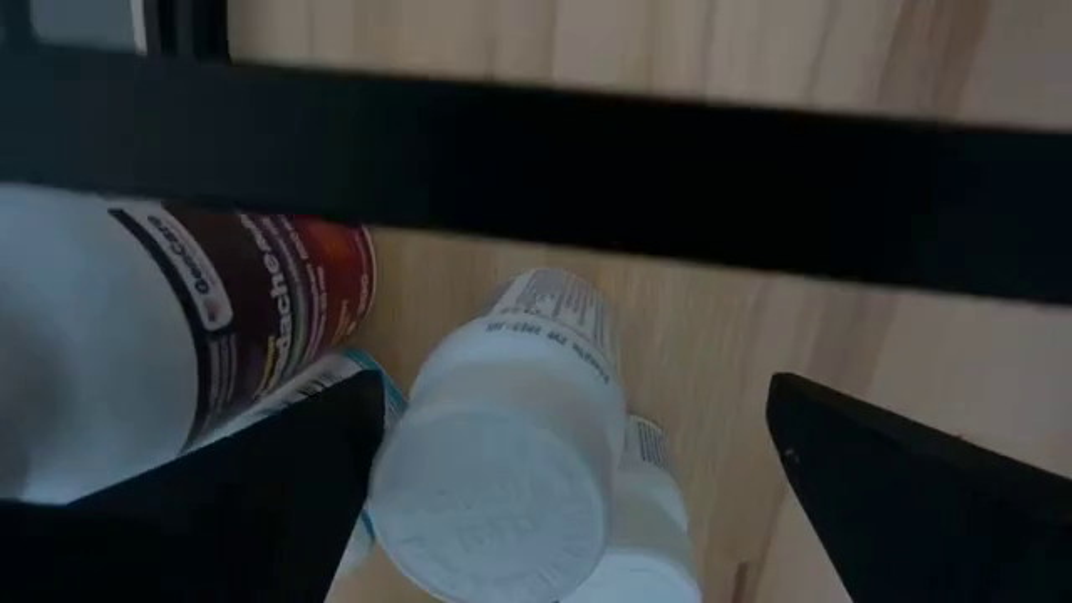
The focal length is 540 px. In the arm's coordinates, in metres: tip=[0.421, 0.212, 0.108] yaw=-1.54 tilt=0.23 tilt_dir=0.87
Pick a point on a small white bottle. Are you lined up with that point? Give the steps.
Small white bottle: at (488, 491)
Spot straight below the gripper: (589, 401)
Offset right in the picture ≈ -0.015 m
Offset up in the picture ≈ -0.007 m
Picture right, in the arm's axes = (cos(yaw), sin(yaw)) = (cos(-1.54), sin(-1.54)) = (0.031, -1.000)
Picture up, in the arm's axes = (-sin(yaw), cos(yaw)) = (1.000, 0.031)
Move = offset right × picture right + offset up × picture up = -0.015 × (0.031, -1.000) + (-0.007) × (1.000, 0.031) = (-0.007, 0.015) m
New position = tip + move = (0.421, 0.212) + (-0.007, 0.015) = (0.414, 0.227) m
Length of the move = √((-0.007)² + 0.015²) = 0.017 m
Lined up (within 0.02 m)? 0.017 < 0.02, so yes
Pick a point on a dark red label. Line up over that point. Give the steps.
Dark red label: at (200, 319)
Spot straight below the gripper: (589, 401)
Offset right in the picture ≈ -0.068 m
Offset up in the picture ≈ 0.020 m
Picture right, in the arm's axes = (cos(yaw), sin(yaw)) = (cos(-1.54), sin(-1.54)) = (0.031, -1.000)
Picture up, in the arm's axes = (-sin(yaw), cos(yaw)) = (1.000, 0.031)
Move = offset right × picture right + offset up × picture up = -0.068 × (0.031, -1.000) + 0.020 × (1.000, 0.031) = (0.018, 0.069) m
New position = tip + move = (0.421, 0.212) + (0.018, 0.069) = (0.439, 0.281) m
Length of the move = √(0.018² + 0.069²) = 0.071 m
Lined up to begin with (within 0.02 m)? 0.071 ≥ 0.02, so no
